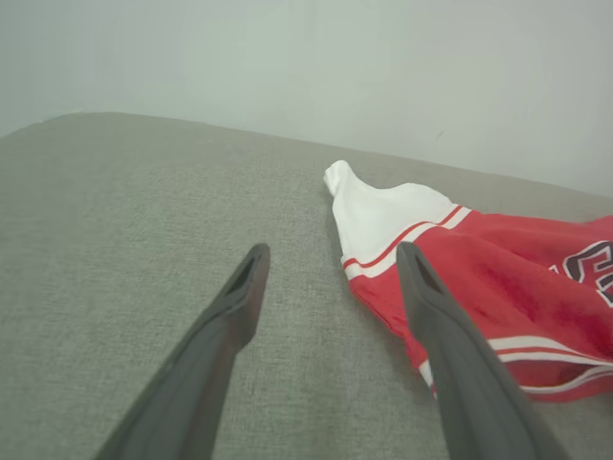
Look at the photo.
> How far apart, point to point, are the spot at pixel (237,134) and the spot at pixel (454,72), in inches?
Looks like 15 inches.
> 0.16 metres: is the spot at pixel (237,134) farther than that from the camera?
Yes
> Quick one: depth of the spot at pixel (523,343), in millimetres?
157 millimetres from the camera.
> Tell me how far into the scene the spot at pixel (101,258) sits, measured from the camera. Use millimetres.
I'd estimate 203 millimetres.
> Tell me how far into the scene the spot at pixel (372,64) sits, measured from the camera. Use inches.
Maybe 20 inches.
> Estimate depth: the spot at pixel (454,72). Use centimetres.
Looks like 50 centimetres.
